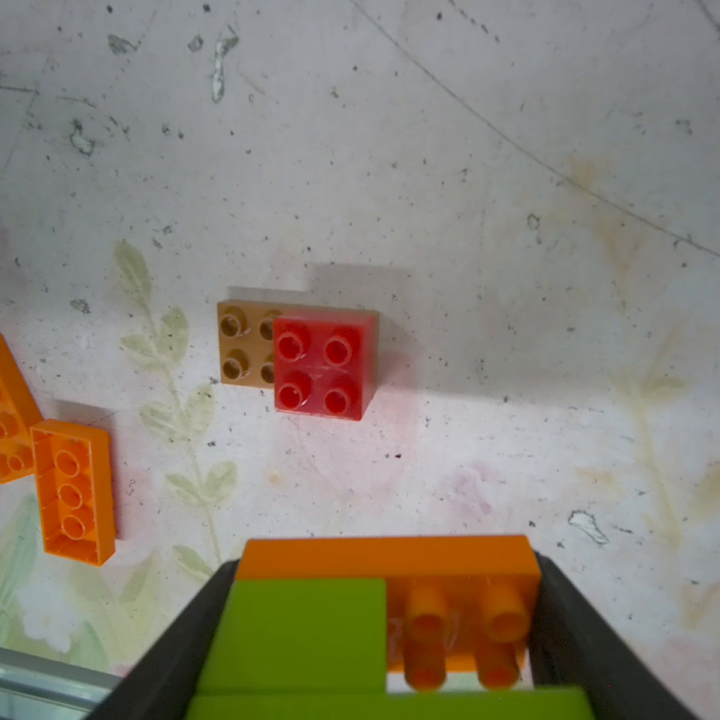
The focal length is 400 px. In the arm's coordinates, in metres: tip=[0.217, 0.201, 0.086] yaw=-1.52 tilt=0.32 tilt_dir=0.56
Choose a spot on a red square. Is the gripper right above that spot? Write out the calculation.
Red square: at (324, 341)
Going straight down, the gripper lands at: (384, 582)
Gap right in the image ~ -0.027 m
Gap up in the image ~ 0.046 m
Image right, in the arm's axes = (cos(yaw), sin(yaw)) = (cos(-1.52), sin(-1.52)) = (0.051, -0.999)
Image up, in the arm's axes = (-sin(yaw), cos(yaw)) = (0.999, 0.051)
Move = gap right * image right + gap up * image up = -0.027 * (0.051, -0.999) + 0.046 * (0.999, 0.051) = (0.045, 0.029) m
Goal = tip + move = (0.217, 0.201) + (0.045, 0.029) = (0.262, 0.230) m
Distance to move = sqrt(0.045**2 + 0.029**2) = 0.054 m
Lined up (within 0.02 m)? 0.054 >= 0.02, so no
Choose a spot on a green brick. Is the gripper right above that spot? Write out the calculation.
Green brick: at (300, 633)
Going straight down, the gripper lands at: (384, 582)
Gap right in the image ~ -0.012 m
Gap up in the image ~ 0.008 m (as if seen from straight overhead; perspective puts the point's pixel below the landing spot)
Image right, in the arm's axes = (cos(yaw), sin(yaw)) = (cos(-1.52), sin(-1.52)) = (0.051, -0.999)
Image up, in the arm's axes = (-sin(yaw), cos(yaw)) = (0.999, 0.051)
Move = gap right * image right + gap up * image up = -0.012 * (0.051, -0.999) + 0.008 * (0.999, 0.051) = (0.007, 0.012) m
Goal = tip + move = (0.217, 0.201) + (0.007, 0.012) = (0.224, 0.213) m
Distance to move = sqrt(0.007**2 + 0.012**2) = 0.014 m
Lined up (within 0.02 m)? 0.014 < 0.02, so yes
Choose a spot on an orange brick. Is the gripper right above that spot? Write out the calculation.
Orange brick: at (72, 448)
Going straight down, the gripper lands at: (384, 582)
Gap right in the image ~ -0.155 m
Gap up in the image ~ -0.008 m (as if seen from straight overhead; perspective puts the point's pixel above the landing spot)
Image right, in the arm's axes = (cos(yaw), sin(yaw)) = (cos(-1.52), sin(-1.52)) = (0.051, -0.999)
Image up, in the arm's axes = (-sin(yaw), cos(yaw)) = (0.999, 0.051)
Move = gap right * image right + gap up * image up = -0.155 * (0.051, -0.999) + (-0.008) * (0.999, 0.051) = (-0.016, 0.154) m
Goal = tip + move = (0.217, 0.201) + (-0.016, 0.154) = (0.201, 0.355) m
Distance to move = sqrt((-0.016)**2 + 0.154**2) = 0.155 m
Lined up (within 0.02 m)? 0.155 >= 0.02, so no
